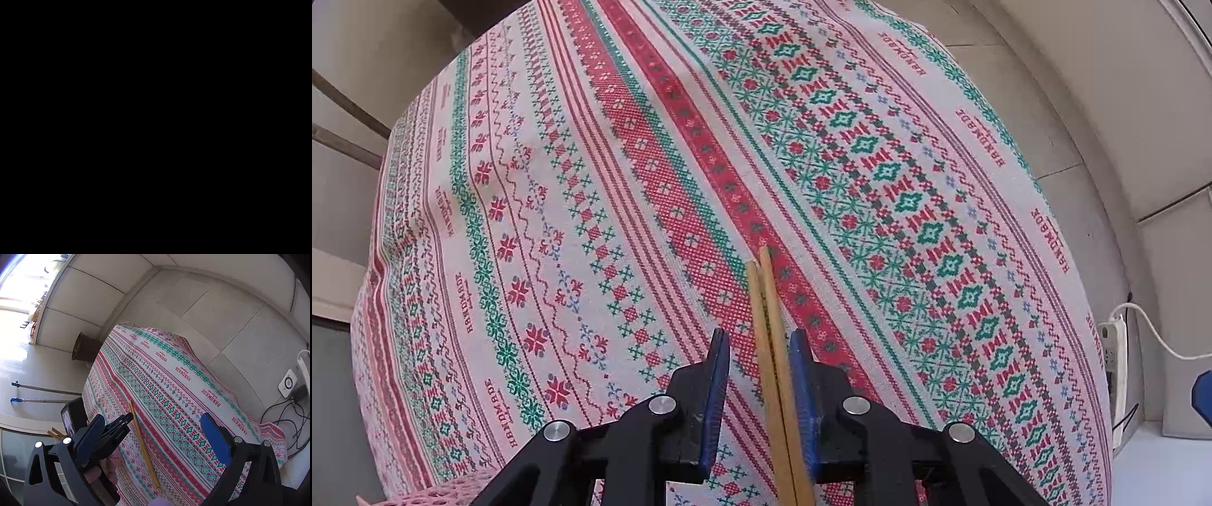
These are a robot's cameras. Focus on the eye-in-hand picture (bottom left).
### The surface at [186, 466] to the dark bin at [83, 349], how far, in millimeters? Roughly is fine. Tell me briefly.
~1010mm

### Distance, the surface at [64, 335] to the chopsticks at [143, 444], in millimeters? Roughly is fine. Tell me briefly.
Just about 1202mm.

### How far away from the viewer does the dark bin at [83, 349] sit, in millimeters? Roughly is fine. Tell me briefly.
That's 838mm.

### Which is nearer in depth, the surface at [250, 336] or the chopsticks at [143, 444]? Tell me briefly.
The closer one is the chopsticks at [143, 444].

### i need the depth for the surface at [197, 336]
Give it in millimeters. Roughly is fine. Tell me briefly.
489mm or so.

